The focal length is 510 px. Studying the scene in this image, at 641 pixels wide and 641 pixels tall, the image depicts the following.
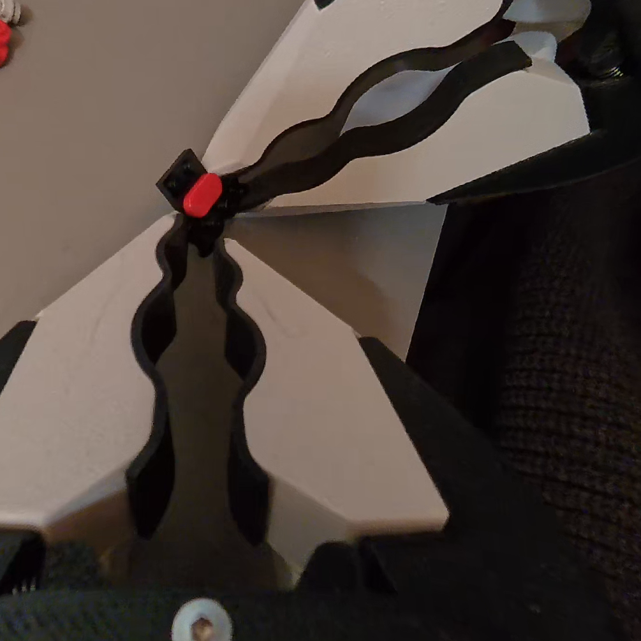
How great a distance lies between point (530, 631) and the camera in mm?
63

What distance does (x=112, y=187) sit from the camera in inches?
5.85

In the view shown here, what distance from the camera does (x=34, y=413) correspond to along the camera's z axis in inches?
2.83

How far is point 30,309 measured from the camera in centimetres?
12.9

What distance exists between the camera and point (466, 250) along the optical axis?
24.0cm

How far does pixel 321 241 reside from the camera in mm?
196

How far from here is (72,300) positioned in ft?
0.31

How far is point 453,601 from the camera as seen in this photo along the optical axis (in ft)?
0.21

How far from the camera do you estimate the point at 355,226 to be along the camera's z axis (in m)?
0.21
